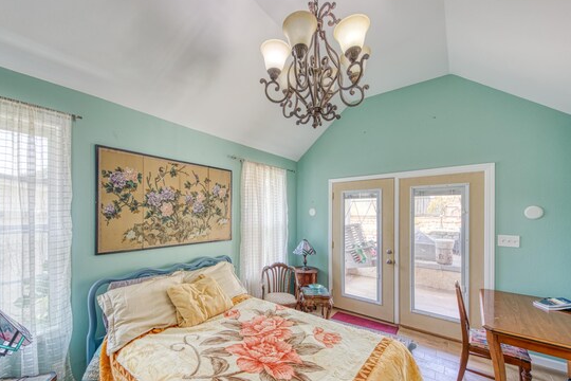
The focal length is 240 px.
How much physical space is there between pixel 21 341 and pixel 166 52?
2194 mm

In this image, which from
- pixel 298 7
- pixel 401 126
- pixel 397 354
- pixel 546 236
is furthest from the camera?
pixel 401 126

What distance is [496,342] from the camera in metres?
1.83

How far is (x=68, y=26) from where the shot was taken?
1.56 meters

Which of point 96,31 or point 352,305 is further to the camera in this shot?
point 352,305

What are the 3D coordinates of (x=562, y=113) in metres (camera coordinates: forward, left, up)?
(2.70, -2.72, 0.75)

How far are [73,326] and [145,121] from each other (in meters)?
1.84

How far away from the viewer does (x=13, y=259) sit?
1.45 metres

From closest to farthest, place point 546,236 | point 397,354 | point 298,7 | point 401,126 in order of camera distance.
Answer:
point 397,354, point 298,7, point 546,236, point 401,126

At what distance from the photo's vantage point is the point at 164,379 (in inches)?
48.4

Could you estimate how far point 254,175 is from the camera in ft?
11.3

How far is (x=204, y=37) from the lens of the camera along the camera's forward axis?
203cm

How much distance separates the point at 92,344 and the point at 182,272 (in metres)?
0.83

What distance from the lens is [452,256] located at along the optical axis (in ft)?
10.2

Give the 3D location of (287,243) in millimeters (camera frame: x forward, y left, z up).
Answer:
(4015, -1, -894)

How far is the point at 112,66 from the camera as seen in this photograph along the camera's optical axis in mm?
1874

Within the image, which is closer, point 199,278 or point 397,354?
point 397,354

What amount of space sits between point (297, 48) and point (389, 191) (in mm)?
2668

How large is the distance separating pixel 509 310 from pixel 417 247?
116 cm

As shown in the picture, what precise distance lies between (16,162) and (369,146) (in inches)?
150

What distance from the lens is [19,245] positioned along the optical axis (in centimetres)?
149

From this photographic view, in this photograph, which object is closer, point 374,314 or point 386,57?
point 386,57

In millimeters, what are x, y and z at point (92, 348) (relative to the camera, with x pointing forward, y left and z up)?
(1695, 1484, -1213)
